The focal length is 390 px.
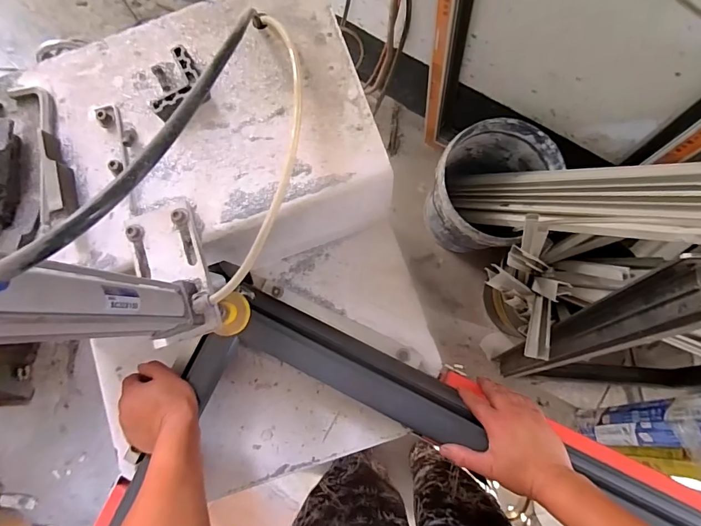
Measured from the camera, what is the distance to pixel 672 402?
2.881 ft

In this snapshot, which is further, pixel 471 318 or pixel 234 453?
pixel 471 318

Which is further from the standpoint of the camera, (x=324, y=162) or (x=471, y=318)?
(x=471, y=318)

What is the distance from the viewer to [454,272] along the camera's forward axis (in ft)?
4.433

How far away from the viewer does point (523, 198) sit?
99.6 centimetres

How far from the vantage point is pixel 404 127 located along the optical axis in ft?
4.637

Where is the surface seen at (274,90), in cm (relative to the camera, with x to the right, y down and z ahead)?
(-8.3, -18.9, 43.0)

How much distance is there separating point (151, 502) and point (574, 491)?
0.404 metres

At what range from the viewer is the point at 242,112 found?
42.6 cm

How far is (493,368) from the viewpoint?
128.9cm

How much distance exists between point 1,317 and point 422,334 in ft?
1.574

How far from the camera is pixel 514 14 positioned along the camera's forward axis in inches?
32.21

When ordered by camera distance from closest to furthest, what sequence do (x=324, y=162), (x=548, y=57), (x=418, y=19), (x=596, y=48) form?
(x=324, y=162) → (x=596, y=48) → (x=548, y=57) → (x=418, y=19)

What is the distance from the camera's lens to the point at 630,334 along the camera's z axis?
52.8cm

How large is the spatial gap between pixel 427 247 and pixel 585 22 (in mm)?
771

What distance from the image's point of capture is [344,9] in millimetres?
1069

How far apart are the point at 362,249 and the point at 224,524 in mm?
1164

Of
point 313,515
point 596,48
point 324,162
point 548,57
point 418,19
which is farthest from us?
point 418,19

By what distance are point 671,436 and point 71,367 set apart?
1764 mm

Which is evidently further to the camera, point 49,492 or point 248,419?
point 49,492

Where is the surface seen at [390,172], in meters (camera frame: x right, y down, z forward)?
(0.042, -0.095, 0.414)

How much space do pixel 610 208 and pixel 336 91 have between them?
2.157 ft

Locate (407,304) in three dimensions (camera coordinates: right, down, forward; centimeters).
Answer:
(8.5, 6.2, 58.5)
